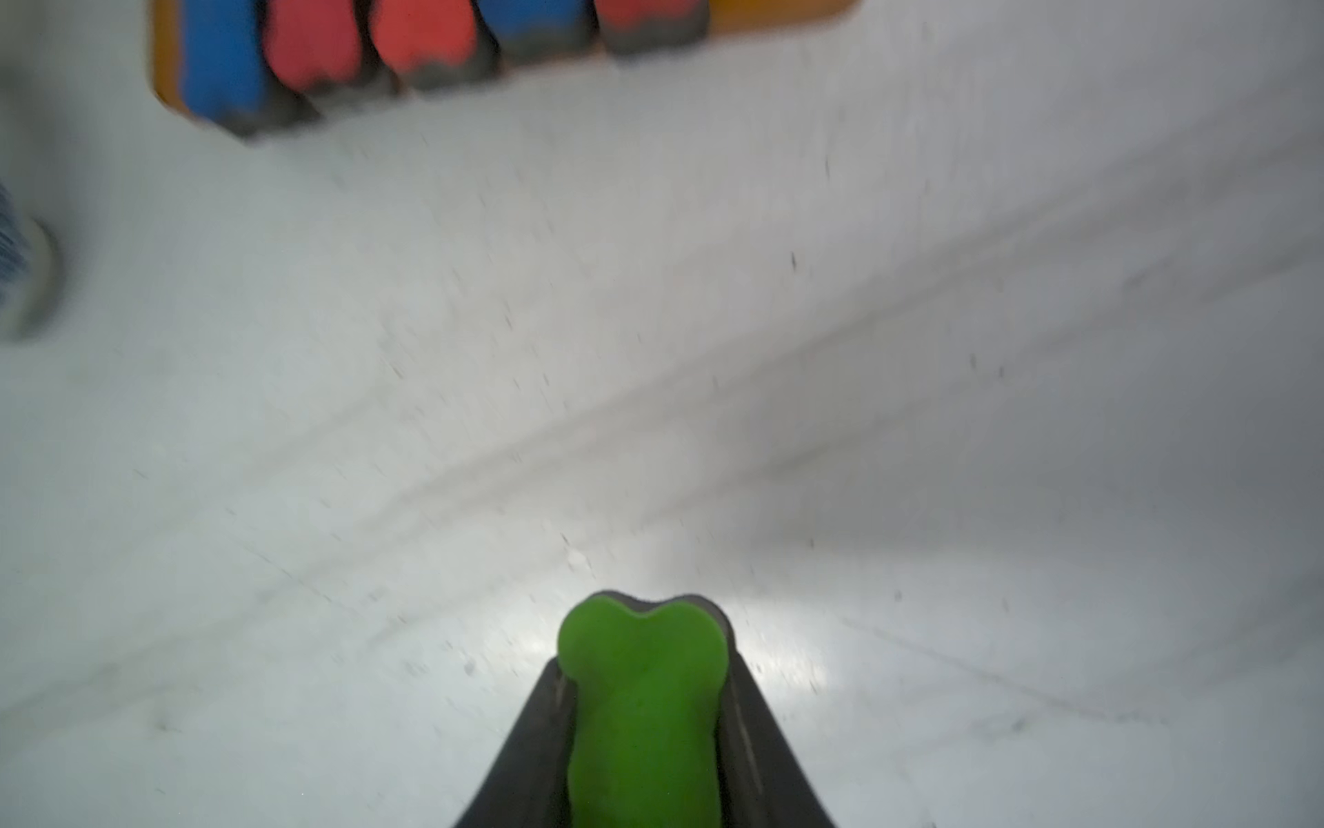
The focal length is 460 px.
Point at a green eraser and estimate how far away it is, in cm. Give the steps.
Pixel: (645, 662)
Edges: (576, 711), (718, 711)
Span in the image = 718 - 576 = 142 px
Real span ≈ 2.4 cm
Depth = focal length × real span / span in the image = 460 × 2.4 / 142 = 7.8 cm
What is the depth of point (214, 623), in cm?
20.8
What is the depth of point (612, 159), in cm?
17.7
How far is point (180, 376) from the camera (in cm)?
21.3
